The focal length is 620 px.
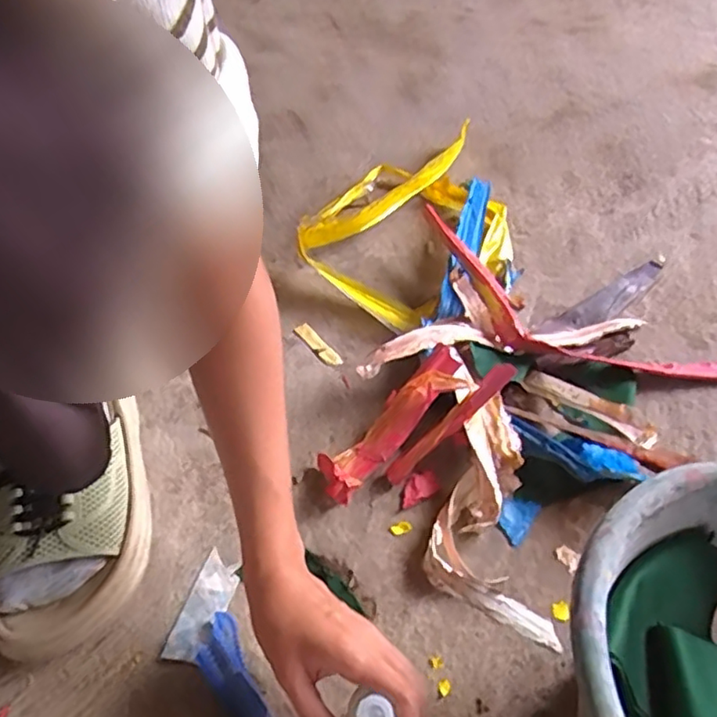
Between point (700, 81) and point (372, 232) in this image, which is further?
point (700, 81)

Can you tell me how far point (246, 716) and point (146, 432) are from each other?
24.9 centimetres

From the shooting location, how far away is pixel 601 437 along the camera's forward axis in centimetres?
52.7

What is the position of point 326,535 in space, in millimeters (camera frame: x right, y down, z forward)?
(-26, 141, 494)

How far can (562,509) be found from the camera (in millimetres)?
522

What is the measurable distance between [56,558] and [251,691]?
160 millimetres

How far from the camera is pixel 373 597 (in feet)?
1.521

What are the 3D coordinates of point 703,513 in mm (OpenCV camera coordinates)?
(214, 96, 382)

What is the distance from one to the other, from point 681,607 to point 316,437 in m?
0.302

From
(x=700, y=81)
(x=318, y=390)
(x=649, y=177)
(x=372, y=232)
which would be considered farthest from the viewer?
(x=700, y=81)

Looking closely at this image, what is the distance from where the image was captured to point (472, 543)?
0.495 meters

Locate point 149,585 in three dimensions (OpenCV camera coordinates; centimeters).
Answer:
(-15.7, 16.9, 46.1)

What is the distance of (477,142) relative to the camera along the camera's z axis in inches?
34.77

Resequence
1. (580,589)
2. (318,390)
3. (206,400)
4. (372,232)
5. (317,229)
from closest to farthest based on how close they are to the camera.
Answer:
(580,589)
(206,400)
(318,390)
(317,229)
(372,232)

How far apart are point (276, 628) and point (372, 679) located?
0.065 m

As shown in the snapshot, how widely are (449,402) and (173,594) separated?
28.1cm

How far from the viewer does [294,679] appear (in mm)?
355

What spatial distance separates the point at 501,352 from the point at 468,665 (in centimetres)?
27.5

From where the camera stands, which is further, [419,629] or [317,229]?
[317,229]

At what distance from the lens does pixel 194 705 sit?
41.1 cm

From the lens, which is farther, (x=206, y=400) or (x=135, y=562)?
(x=135, y=562)

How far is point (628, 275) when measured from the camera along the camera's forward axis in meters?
0.680

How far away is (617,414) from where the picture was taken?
0.530 m
